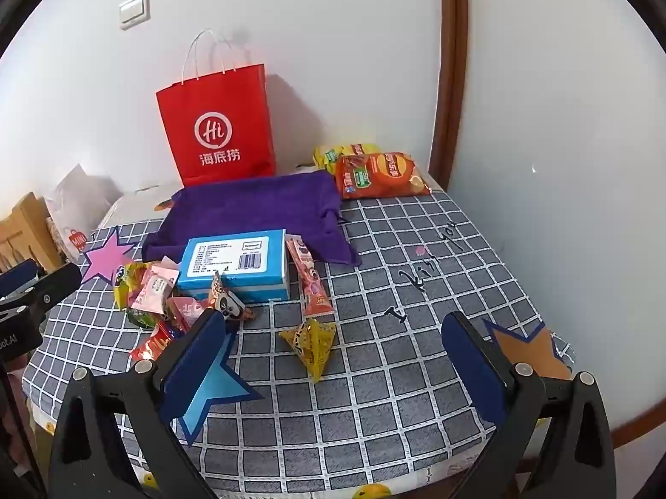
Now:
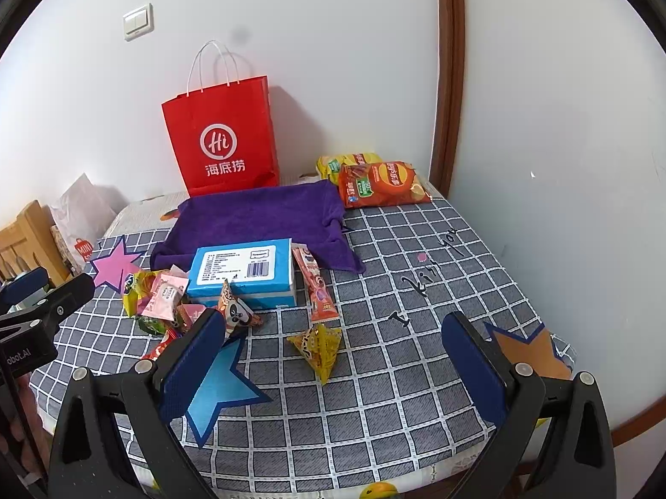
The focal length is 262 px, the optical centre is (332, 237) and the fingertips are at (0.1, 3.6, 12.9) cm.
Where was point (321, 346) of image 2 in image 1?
[313, 342]
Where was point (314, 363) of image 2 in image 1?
[306, 360]
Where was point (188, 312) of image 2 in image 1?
[177, 305]
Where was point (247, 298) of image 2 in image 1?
[238, 290]
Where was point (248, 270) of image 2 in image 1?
[239, 262]
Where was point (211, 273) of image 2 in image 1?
[202, 265]
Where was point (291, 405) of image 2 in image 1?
[282, 403]
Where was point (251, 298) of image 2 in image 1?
[242, 291]
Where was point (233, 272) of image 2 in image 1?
[224, 264]
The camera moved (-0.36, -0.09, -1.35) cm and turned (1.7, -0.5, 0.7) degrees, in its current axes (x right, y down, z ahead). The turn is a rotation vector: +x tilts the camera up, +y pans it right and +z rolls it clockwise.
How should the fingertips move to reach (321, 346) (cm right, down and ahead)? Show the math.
Match in image 1: (313, 342)
Lens distortion: small
With the camera's turn undone = (313, 342) rotated by (-1.7, 0.5, -0.7) degrees = (316, 351)
Parallax in x = 316 - 321 = -5 px, too small to triangulate
Depth ≈ 26.3 cm
Right of the camera ≈ -1.3 cm
Down from the camera ≈ 11.6 cm
Offset = (right, down, depth) - fingertips = (-1.3, 11.6, 26.3) - (0.1, 3.6, 12.9) = (-1.4, 8.0, 13.4) cm
Would closing now pinch that exact spot? no
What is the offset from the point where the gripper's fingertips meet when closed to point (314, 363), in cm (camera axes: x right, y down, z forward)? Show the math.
Match in image 1: (306, 360)
Lens distortion: small
With the camera's turn undone = (306, 360) rotated by (-1.7, 0.5, -0.7) degrees = (310, 370)
Parallax in y = 370 - 363 = 7 px, too small to triangulate
Depth ≈ 26.5 cm
Right of the camera ≈ -2.0 cm
Down from the camera ≈ 13.9 cm
Offset = (right, down, depth) - fingertips = (-2.0, 13.9, 26.5) - (0.1, 3.6, 12.9) = (-2.1, 10.3, 13.6) cm
Would closing now pinch that exact spot? no
